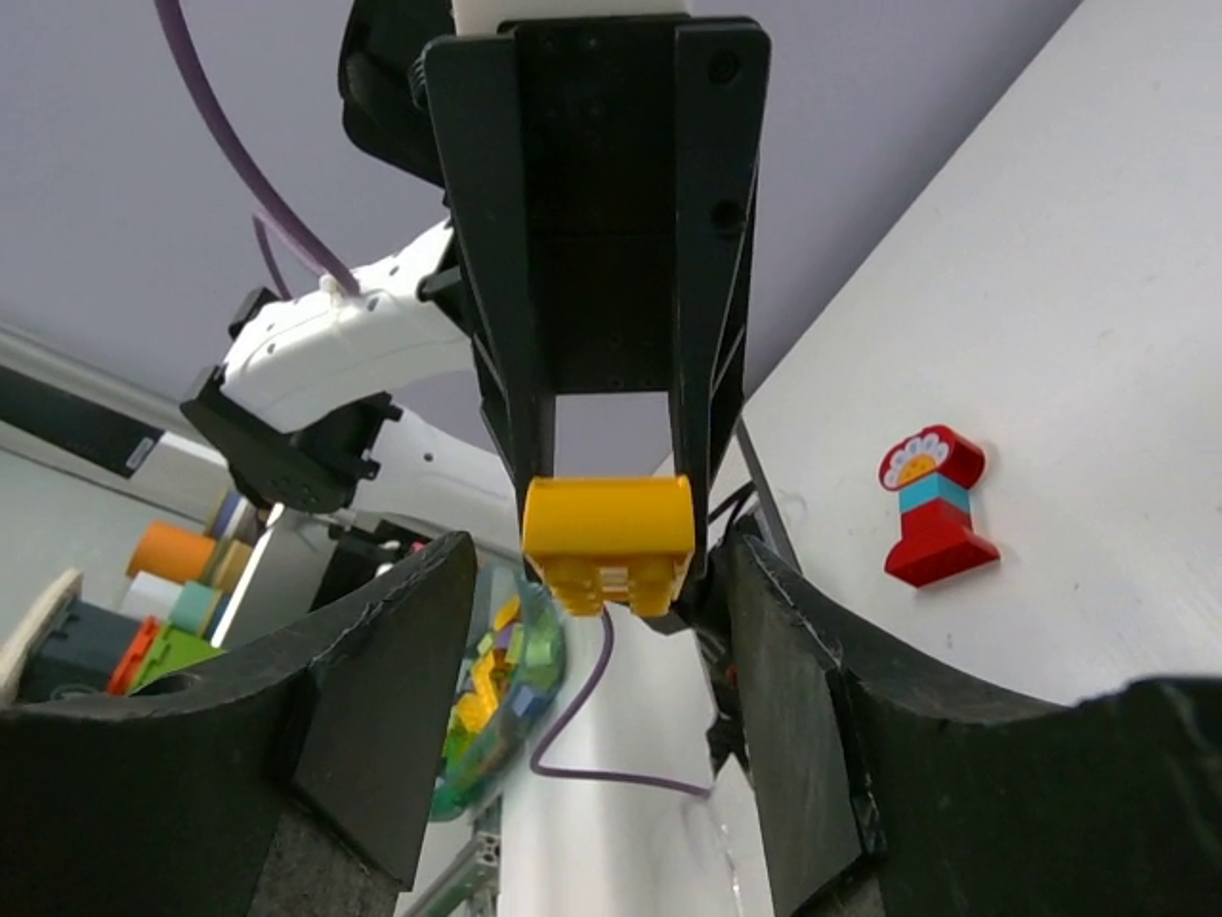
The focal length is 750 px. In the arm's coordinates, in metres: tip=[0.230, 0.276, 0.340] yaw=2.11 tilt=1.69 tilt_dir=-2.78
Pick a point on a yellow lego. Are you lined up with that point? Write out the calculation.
Yellow lego: pixel (608, 543)
Where the gripper would land if lowered straight down: (599, 547)
Offset right in the picture ≈ 0.006 m
Offset up in the picture ≈ -0.005 m
Picture right, in the arm's axes = (cos(yaw), sin(yaw)) = (cos(2.11), sin(2.11)) = (-0.513, 0.858)
Picture up, in the arm's axes = (-sin(yaw), cos(yaw)) = (-0.858, -0.513)
Move = offset right × picture right + offset up × picture up = 0.006 × (-0.513, 0.858) + (-0.005) × (-0.858, -0.513) = (0.001, 0.008) m
Goal = tip + move = (0.230, 0.276) + (0.001, 0.008) = (0.231, 0.284) m
Distance to move = √(0.001² + 0.008²) = 0.008 m
Lined up (within 0.02 m)? 0.008 < 0.02, so yes
